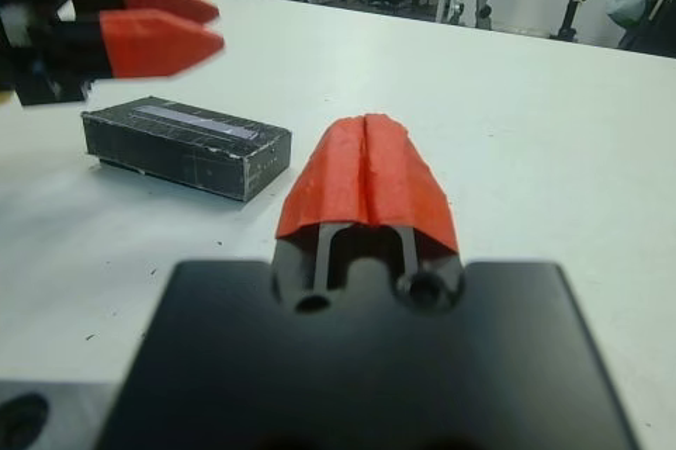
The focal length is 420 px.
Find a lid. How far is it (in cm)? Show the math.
Location: (186, 146)
Opposite edges: (83, 120), (283, 170)
Size in pixels = sqrt((283 - 83)**2 + (170 - 120)**2) = 206 px
Actual size ~ 12.1 cm
Depth = focal length * actual size / size in pixels = 420 * 12.1 / 206 = 24.7 cm
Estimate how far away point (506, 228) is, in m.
0.233
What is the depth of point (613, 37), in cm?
266.8
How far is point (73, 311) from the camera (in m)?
0.166
